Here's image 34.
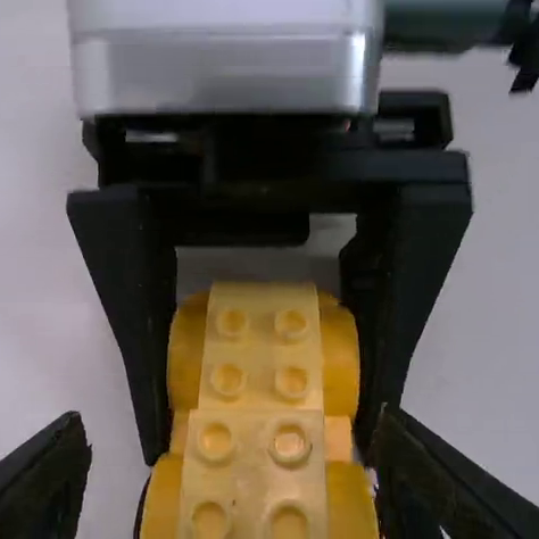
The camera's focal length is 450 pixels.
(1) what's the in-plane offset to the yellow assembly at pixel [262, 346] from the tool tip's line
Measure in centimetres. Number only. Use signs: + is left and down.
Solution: (-0.9, 0.0)
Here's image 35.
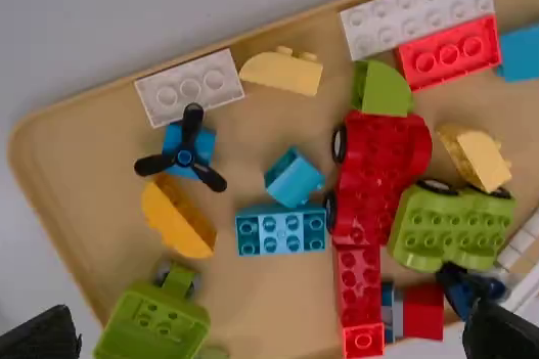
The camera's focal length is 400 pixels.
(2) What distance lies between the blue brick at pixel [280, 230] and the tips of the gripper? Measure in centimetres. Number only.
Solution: 18.8
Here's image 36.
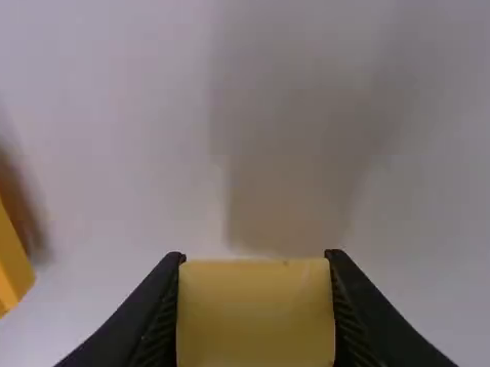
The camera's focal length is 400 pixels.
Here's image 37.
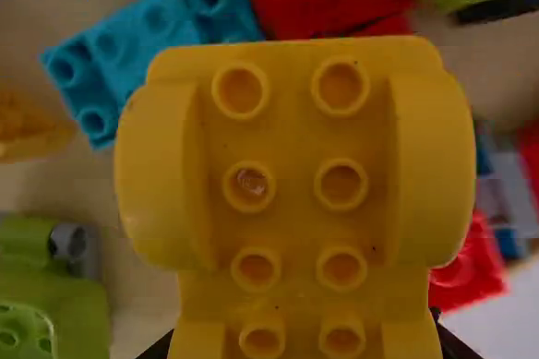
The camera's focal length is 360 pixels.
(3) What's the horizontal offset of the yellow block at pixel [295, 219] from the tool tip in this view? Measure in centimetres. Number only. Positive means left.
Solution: 0.2
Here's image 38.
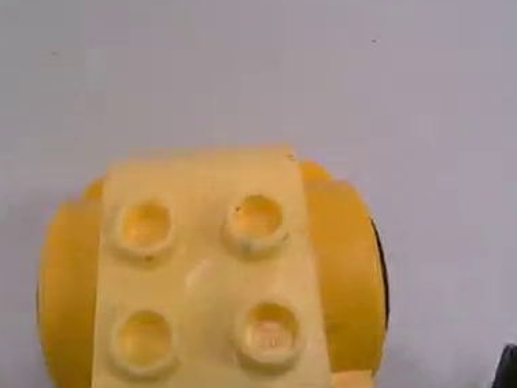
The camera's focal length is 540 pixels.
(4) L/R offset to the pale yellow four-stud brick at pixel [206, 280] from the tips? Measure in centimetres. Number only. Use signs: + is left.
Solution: 0.4
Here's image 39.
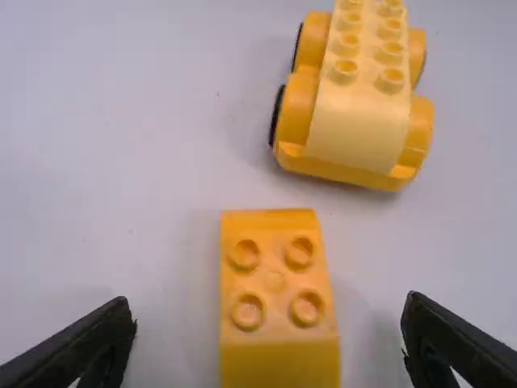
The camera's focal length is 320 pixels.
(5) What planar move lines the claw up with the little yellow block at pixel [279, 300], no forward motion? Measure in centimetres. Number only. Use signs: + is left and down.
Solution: (-0.3, -1.0)
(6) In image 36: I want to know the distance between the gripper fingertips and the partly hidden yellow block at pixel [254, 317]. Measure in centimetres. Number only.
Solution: 1.6
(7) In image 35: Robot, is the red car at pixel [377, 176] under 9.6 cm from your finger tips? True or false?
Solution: False
